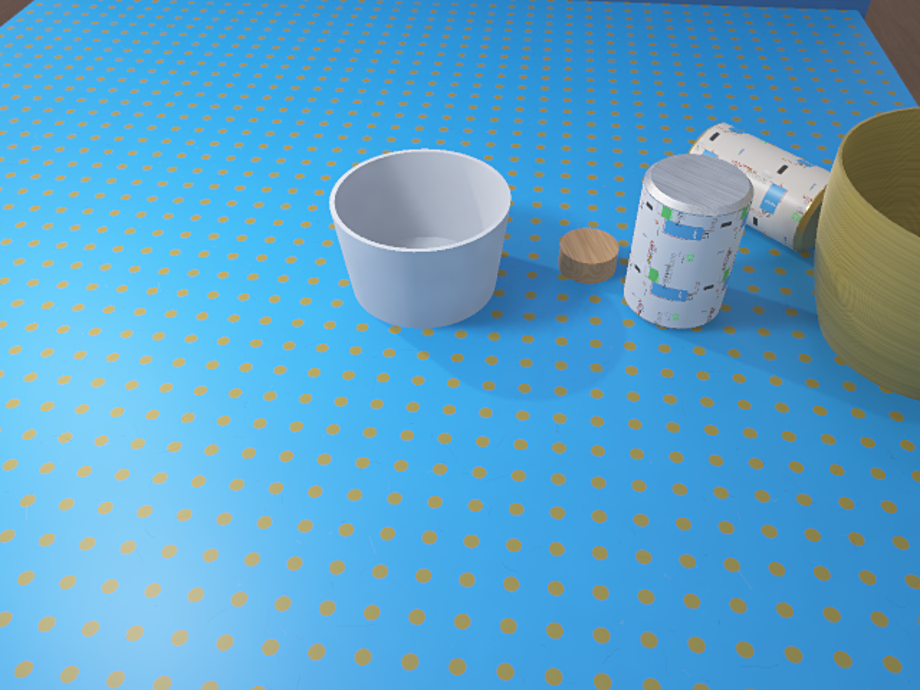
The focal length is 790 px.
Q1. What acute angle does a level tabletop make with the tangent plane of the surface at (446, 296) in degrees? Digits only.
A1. 83

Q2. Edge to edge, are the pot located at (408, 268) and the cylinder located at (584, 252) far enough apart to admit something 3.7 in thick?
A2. No.

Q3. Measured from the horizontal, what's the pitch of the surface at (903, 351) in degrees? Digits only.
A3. 76

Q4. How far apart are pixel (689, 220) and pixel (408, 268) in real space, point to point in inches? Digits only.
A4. 7.5

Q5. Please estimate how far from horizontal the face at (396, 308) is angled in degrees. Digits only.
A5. 83

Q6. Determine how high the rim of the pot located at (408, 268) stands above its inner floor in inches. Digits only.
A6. 3.0

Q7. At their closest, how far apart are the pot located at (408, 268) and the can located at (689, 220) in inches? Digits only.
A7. 3.6

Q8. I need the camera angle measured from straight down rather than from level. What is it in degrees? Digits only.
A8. 46

